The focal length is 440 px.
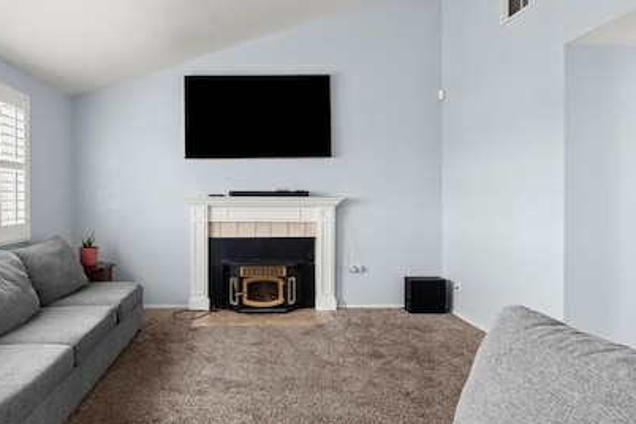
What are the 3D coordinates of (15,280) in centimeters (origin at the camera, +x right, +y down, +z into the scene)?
(-201, 46, 267)

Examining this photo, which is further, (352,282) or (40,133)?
(352,282)

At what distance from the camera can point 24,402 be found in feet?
5.60

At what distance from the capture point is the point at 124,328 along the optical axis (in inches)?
128

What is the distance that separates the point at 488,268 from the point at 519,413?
320 centimetres

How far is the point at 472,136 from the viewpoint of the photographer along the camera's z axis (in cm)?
439

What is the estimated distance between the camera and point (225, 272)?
4.66 m

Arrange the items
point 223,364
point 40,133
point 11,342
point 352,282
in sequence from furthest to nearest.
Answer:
point 352,282, point 40,133, point 223,364, point 11,342

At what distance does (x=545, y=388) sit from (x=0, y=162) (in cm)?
384

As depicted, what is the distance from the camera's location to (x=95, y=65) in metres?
3.84

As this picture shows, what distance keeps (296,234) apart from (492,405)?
11.8 feet

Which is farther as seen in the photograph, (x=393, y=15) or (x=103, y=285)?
(x=393, y=15)

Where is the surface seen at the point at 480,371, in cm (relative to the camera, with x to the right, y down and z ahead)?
(45, 46, 135)

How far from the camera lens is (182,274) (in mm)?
4697

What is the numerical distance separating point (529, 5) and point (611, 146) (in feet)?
3.92

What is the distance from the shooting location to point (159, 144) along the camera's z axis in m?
4.63

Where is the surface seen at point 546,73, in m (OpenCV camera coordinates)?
(1.58, -0.99, 3.31)

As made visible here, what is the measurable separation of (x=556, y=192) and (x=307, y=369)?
2.10 metres

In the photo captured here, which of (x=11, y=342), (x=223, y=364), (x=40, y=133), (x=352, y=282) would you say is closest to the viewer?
(x=11, y=342)

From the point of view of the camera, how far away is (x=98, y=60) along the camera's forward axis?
148 inches

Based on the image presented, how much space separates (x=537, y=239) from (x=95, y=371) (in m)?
3.20

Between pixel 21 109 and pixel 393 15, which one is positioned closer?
pixel 21 109

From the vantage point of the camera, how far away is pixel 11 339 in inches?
90.2
